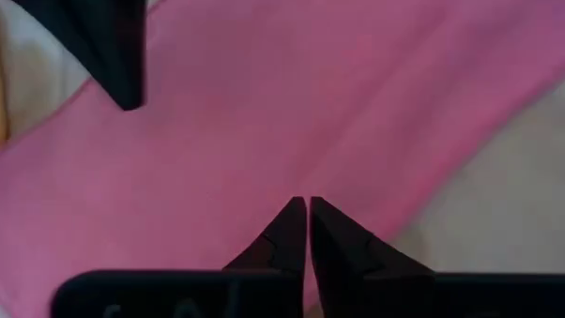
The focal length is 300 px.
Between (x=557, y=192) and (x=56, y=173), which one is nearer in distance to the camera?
(x=557, y=192)

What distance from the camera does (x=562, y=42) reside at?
15.1 centimetres

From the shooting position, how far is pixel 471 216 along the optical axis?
133mm

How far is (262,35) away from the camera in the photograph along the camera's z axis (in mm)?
191

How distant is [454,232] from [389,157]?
0.04m

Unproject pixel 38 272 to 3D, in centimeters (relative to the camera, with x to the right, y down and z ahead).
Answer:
(-13.4, 6.2, 16.5)

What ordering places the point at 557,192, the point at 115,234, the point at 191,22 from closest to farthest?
the point at 557,192 → the point at 115,234 → the point at 191,22

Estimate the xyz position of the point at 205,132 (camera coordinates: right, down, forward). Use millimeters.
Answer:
(-45, -15, 176)

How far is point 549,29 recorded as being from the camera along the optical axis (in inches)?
6.06

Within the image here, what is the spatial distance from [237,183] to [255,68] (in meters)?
0.07

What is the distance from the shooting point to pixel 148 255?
0.511 ft

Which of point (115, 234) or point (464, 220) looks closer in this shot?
point (464, 220)

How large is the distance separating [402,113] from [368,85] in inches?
0.96

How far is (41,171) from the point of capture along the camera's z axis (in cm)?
19.1

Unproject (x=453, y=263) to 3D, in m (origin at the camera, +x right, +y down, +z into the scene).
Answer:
(0.072, 0.044, 0.127)

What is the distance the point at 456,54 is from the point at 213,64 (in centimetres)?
13.9

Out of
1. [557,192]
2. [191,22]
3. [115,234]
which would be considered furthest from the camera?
[191,22]

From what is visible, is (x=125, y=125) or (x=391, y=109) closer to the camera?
(x=391, y=109)

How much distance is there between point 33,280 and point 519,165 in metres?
0.25

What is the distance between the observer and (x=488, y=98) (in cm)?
15.0

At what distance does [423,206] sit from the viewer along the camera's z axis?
138 mm

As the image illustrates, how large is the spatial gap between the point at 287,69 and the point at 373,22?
0.06m

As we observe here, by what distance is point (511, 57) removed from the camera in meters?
0.15
